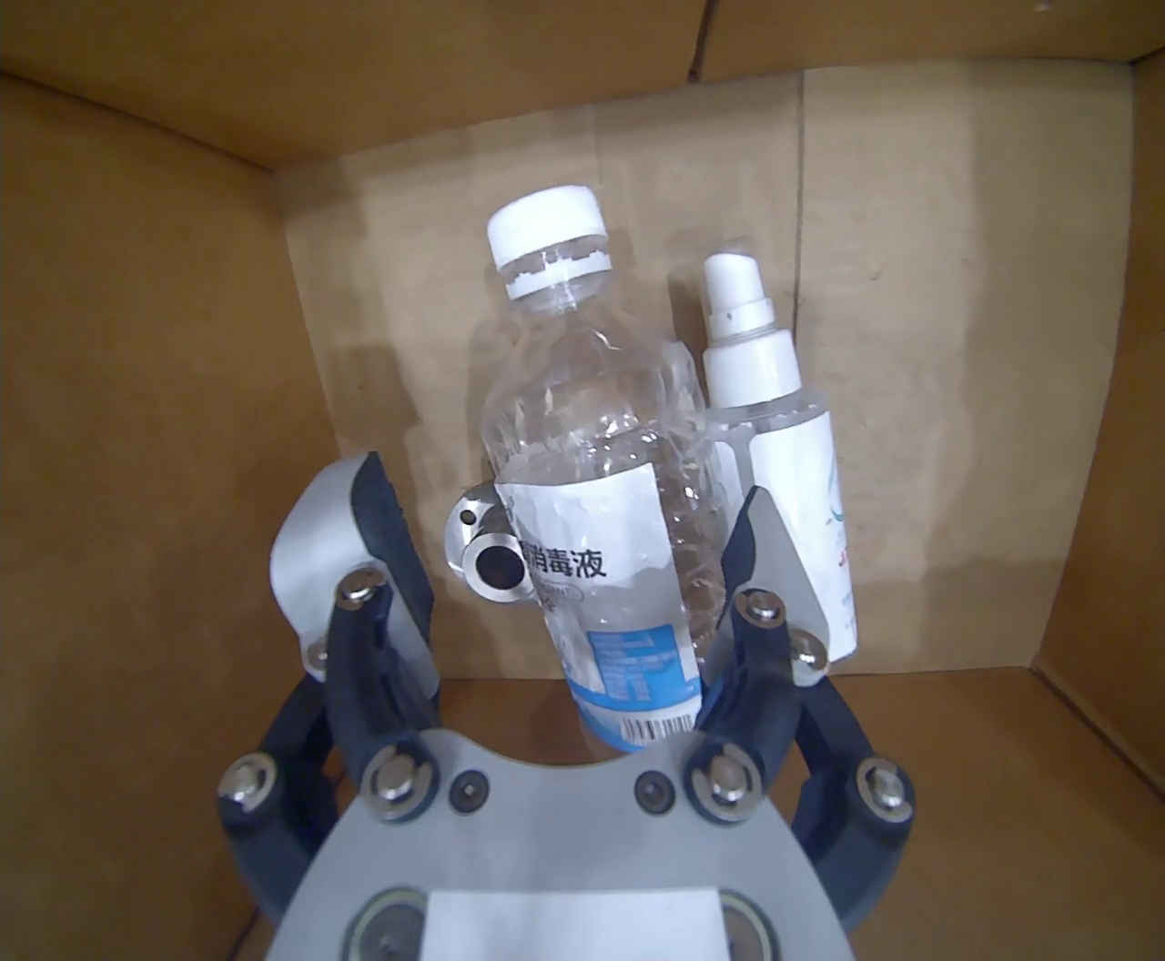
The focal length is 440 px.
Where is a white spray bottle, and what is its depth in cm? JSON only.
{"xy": [770, 429], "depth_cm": 12.3}
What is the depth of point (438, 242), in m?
0.16
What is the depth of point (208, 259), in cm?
12.8
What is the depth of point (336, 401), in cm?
18.0
